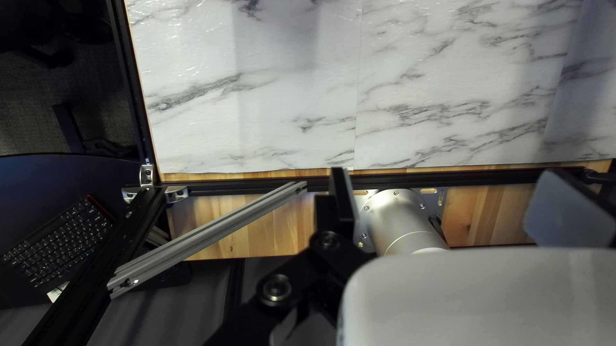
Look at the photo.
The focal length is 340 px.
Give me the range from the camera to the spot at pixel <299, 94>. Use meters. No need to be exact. 0.49 m.
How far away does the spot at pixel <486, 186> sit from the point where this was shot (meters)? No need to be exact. 0.58 m.
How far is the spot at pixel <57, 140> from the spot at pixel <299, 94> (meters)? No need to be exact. 1.35 m.
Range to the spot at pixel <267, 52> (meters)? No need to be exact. 0.47 m.
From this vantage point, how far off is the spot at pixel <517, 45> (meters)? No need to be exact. 0.49 m.
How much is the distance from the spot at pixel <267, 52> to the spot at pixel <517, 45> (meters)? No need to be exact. 0.36 m.
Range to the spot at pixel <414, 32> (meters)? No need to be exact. 0.47 m.
